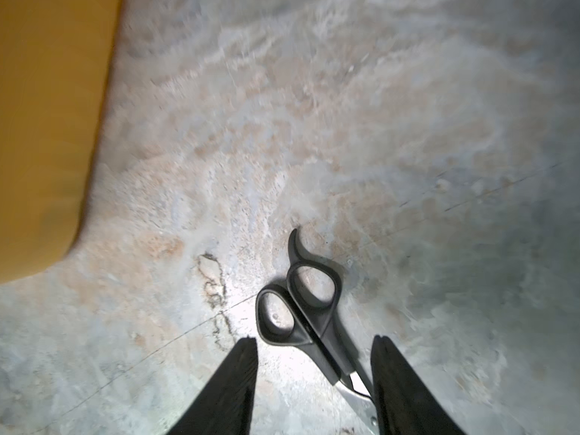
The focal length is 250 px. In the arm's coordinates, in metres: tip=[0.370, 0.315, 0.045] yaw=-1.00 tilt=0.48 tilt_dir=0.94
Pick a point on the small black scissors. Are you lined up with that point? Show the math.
Small black scissors: at (301, 308)
Going straight down, the gripper lands at: (324, 305)
Gap right in the image ~ -0.013 m
Gap up in the image ~ -0.001 m
Image right, in the arm's axes = (cos(yaw), sin(yaw)) = (cos(-1.00), sin(-1.00)) = (0.540, -0.841)
Image up, in the arm's axes = (-sin(yaw), cos(yaw)) = (0.841, 0.540)
Move = gap right * image right + gap up * image up = -0.013 * (0.540, -0.841) + (-0.001) * (0.841, 0.540) = (-0.008, 0.010) m
New position = tip + move = (0.370, 0.315) + (-0.008, 0.010) = (0.362, 0.325) m
Distance to move = sqrt((-0.008)**2 + 0.010**2) = 0.013 m
Lined up (within 0.02 m)? 0.013 < 0.02, so yes
